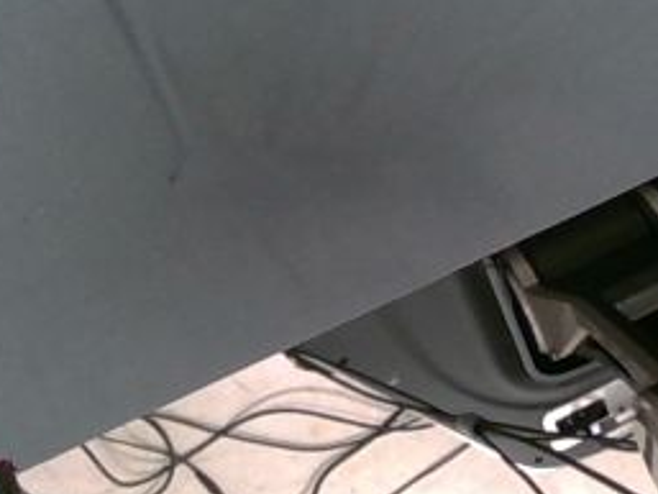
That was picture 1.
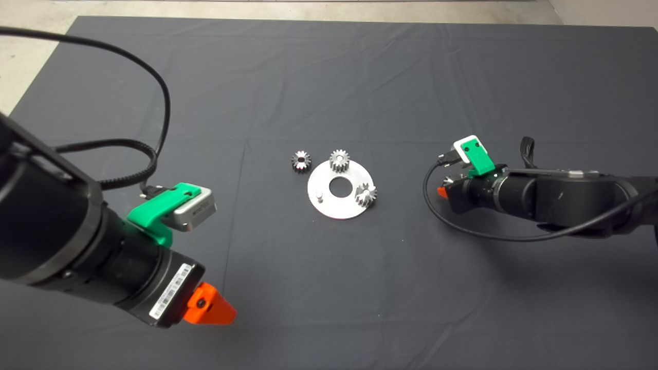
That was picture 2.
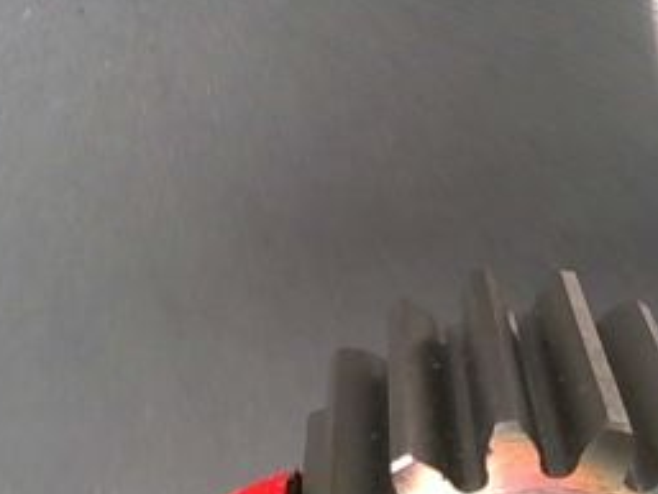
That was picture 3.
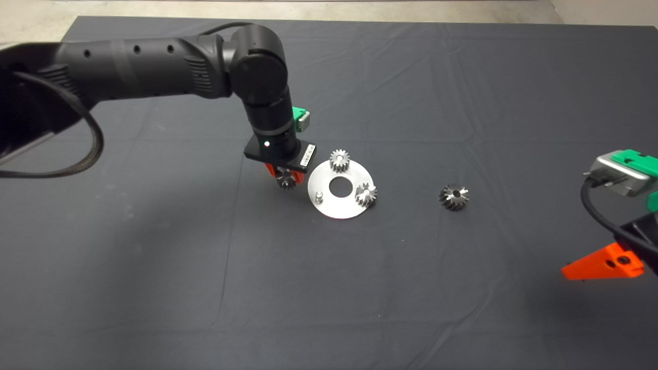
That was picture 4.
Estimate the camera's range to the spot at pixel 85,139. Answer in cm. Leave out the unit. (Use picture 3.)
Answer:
16.2
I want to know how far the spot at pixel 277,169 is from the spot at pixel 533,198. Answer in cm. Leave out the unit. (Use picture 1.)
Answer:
7.9
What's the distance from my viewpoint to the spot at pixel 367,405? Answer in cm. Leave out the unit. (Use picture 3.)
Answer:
9.0
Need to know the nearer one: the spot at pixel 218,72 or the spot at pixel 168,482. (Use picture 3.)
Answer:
spot at pixel 218,72
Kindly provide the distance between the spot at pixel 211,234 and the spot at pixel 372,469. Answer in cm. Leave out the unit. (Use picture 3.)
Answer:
8.9
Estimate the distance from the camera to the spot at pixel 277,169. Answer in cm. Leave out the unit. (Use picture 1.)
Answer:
28.6
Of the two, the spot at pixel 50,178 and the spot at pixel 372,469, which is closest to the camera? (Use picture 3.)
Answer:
spot at pixel 372,469
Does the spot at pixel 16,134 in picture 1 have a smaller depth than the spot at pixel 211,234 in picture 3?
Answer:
no
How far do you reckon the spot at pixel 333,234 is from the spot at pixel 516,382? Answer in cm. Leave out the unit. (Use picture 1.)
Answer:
79.3
